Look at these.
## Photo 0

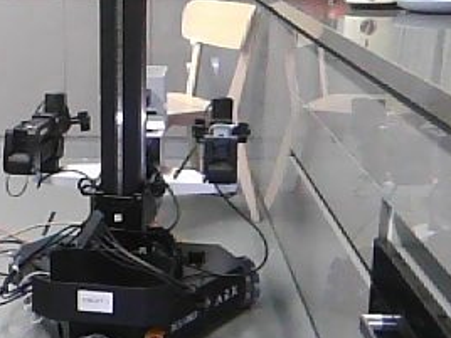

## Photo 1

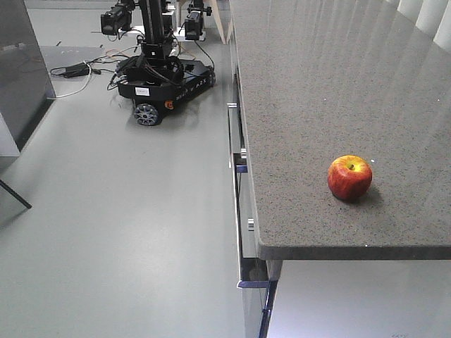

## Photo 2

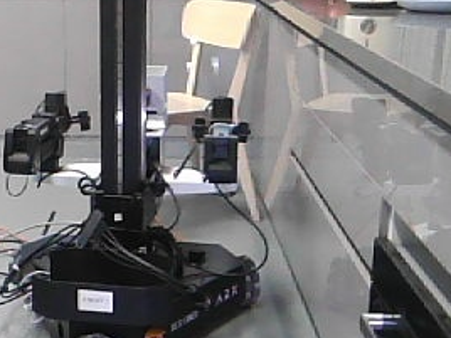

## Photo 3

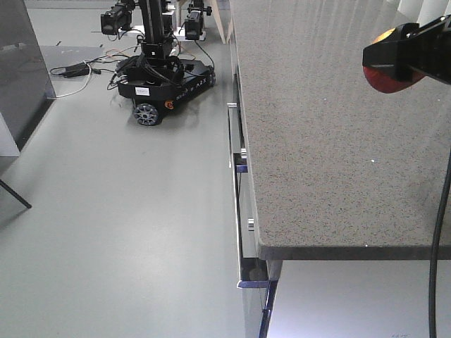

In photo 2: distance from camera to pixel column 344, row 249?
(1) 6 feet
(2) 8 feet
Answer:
1
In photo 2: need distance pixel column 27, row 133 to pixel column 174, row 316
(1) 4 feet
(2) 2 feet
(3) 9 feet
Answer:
2
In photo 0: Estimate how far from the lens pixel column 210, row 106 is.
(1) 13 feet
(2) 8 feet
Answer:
2
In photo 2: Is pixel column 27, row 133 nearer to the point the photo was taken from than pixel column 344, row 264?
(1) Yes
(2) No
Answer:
2
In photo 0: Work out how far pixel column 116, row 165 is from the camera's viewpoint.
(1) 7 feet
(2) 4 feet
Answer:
1
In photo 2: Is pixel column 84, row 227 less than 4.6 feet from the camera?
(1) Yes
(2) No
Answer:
2
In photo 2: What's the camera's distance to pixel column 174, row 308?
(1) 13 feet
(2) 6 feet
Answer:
2
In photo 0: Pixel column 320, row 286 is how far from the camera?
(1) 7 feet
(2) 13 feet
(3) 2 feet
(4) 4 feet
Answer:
1
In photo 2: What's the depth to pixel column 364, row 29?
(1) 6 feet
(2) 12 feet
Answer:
1
